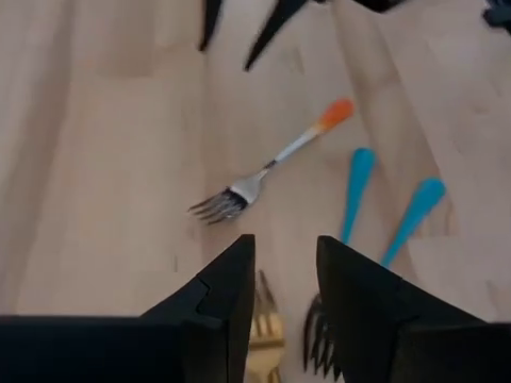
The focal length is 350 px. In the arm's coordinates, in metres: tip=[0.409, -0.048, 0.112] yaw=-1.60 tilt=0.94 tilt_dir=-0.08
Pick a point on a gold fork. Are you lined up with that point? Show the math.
Gold fork: at (268, 342)
Going straight down, the gripper lands at: (267, 327)
Error right in the image ≈ 0.000 m
Error up in the image ≈ -0.008 m
Image right, in the arm's axes = (cos(yaw), sin(yaw)) = (cos(-1.60), sin(-1.60)) = (-0.029, -1.000)
Image up, in the arm's axes = (-sin(yaw), cos(yaw)) = (1.000, -0.029)
Move = error right × image right + error up × image up = 0.000 × (-0.029, -1.000) + (-0.008) × (1.000, -0.029) = (-0.008, 0.000) m
Target = tip + move = (0.409, -0.048) + (-0.008, 0.000) = (0.401, -0.048) m
Length of the move = √((-0.008)² + 0.000²) = 0.008 m
Lined up (within 0.02 m)? 0.008 < 0.02, so yes
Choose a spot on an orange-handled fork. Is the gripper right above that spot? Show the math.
Orange-handled fork: at (226, 205)
Going straight down, the gripper lands at: (267, 327)
Error right in the image ≈ -0.027 m
Error up in the image ≈ 0.084 m
Image right, in the arm's axes = (cos(yaw), sin(yaw)) = (cos(-1.60), sin(-1.60)) = (-0.029, -1.000)
Image up, in the arm's axes = (-sin(yaw), cos(yaw)) = (1.000, -0.029)
Move = error right × image right + error up × image up = -0.027 × (-0.029, -1.000) + 0.084 × (1.000, -0.029) = (0.085, 0.025) m
Target = tip + move = (0.409, -0.048) + (0.085, 0.025) = (0.494, -0.023) m
Length of the move = √(0.085² + 0.025²) = 0.089 m
Lined up (within 0.02 m)? 0.089 ≥ 0.02, so no
